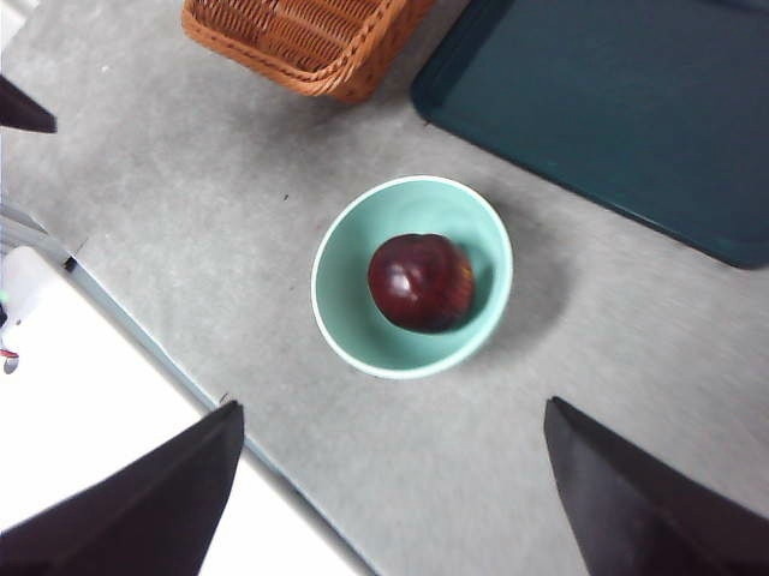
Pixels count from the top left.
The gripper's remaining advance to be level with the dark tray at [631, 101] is 25.8 cm.
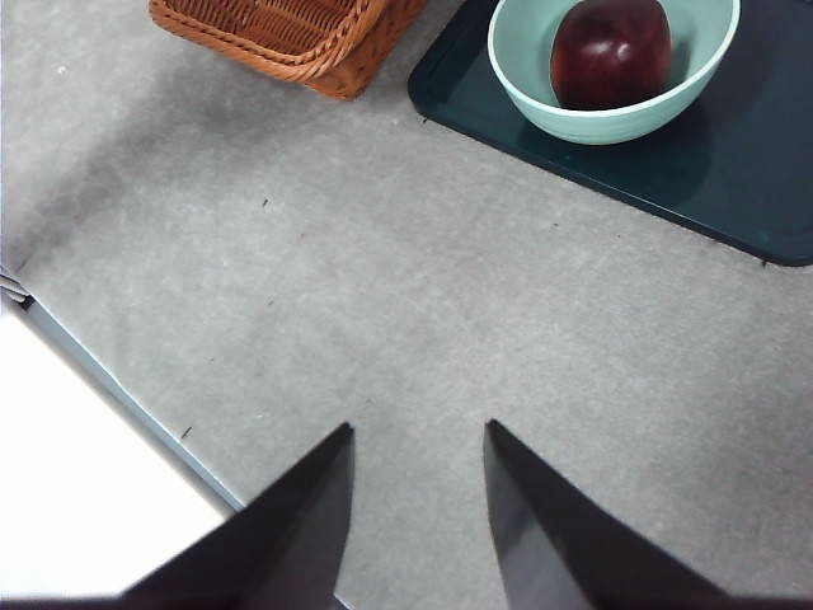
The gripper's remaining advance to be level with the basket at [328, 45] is 27.0 cm.
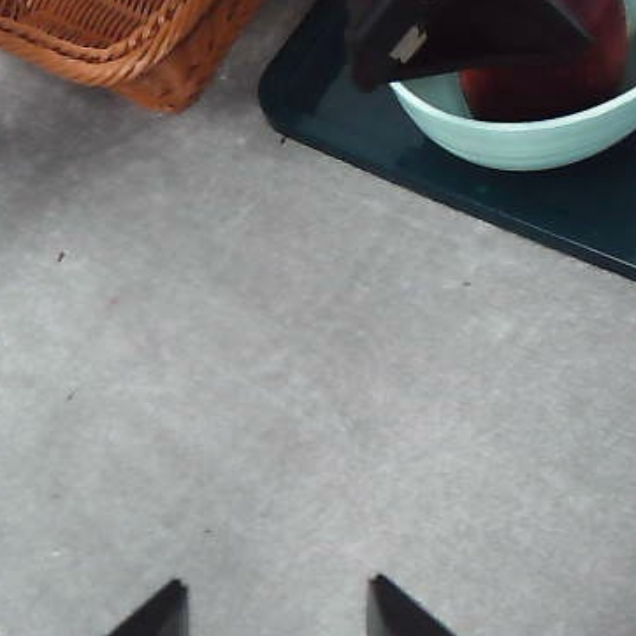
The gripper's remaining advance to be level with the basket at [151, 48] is 26.2 cm.
